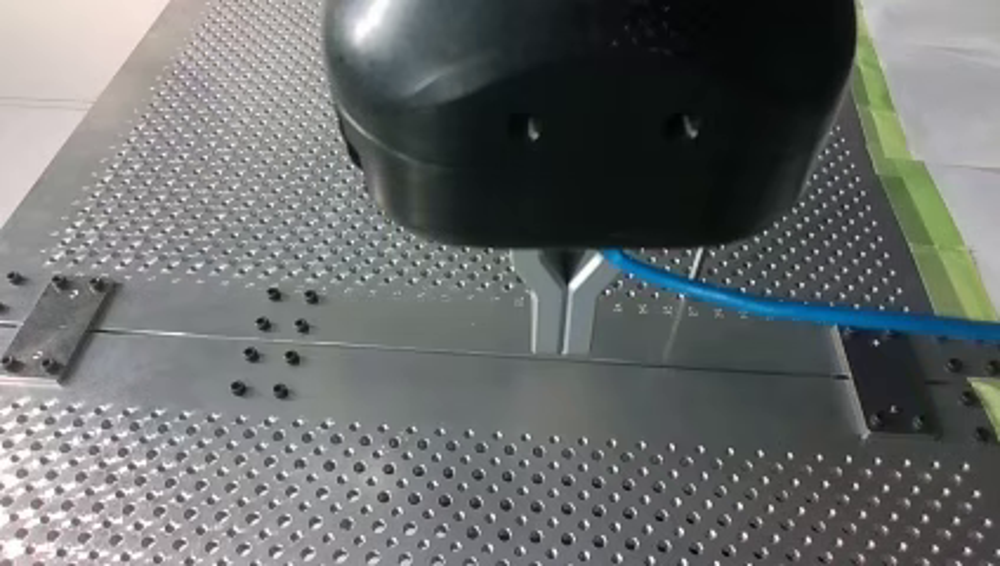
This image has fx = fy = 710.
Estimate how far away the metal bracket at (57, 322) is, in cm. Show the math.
Real size ≈ 9.0 cm
Edge pixels: (27, 376), (82, 280)
Apparent size = √((82 - 27)² + (376 - 280)²) = 111 px
Distance = focal length × real size / apparent size = 710 × 9.0 / 111 = 57.6 cm
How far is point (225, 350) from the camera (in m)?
0.541
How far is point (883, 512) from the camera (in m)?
0.466
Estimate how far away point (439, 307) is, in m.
0.572
